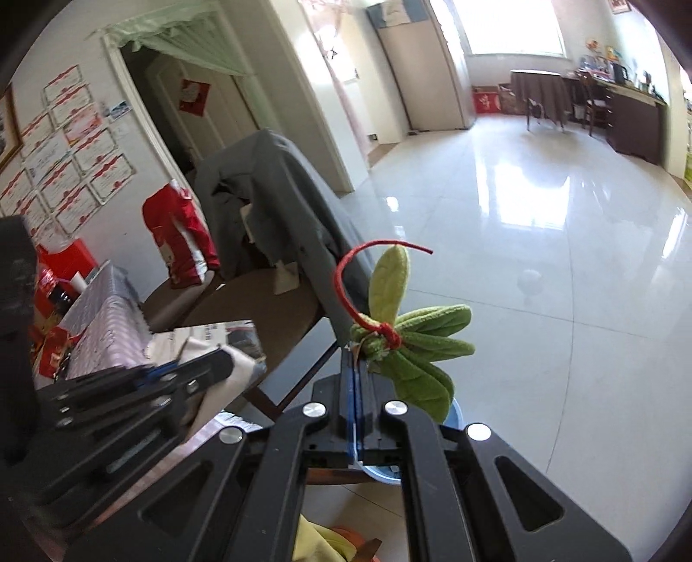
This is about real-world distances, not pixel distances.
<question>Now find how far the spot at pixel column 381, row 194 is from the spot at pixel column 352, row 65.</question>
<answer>1.69 metres</answer>
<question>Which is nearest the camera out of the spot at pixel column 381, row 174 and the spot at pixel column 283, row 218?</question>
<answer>The spot at pixel column 283, row 218</answer>
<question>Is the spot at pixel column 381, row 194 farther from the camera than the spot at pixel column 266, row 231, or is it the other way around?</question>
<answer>The spot at pixel column 381, row 194</answer>
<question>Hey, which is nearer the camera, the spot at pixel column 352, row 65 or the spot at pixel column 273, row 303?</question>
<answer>The spot at pixel column 273, row 303</answer>
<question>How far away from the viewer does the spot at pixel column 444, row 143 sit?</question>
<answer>2.26 metres</answer>
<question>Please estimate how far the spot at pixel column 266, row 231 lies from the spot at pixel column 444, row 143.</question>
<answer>2.46 metres</answer>
